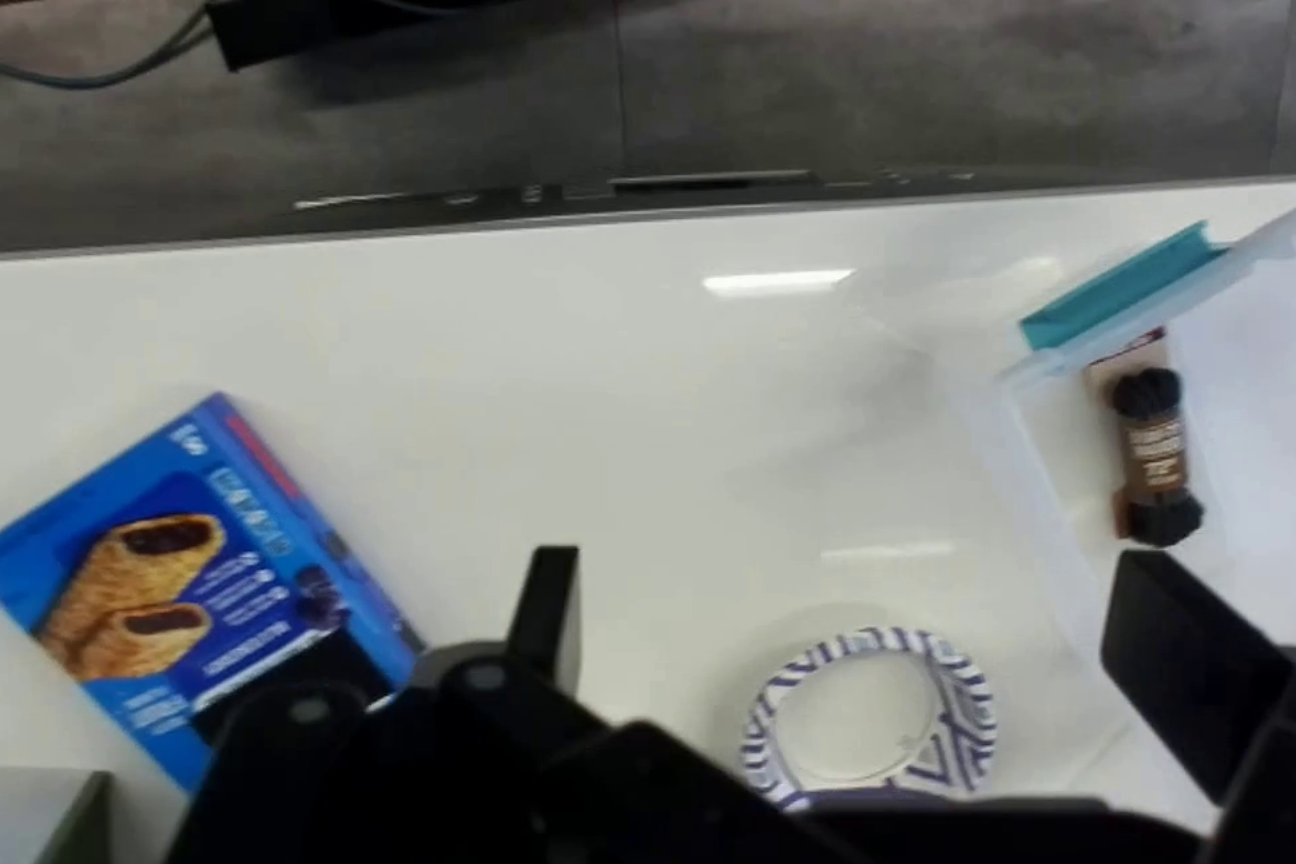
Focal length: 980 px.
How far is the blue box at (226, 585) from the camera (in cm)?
48.7
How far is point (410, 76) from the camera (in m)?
1.259
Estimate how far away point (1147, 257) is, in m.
0.407
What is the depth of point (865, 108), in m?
1.322
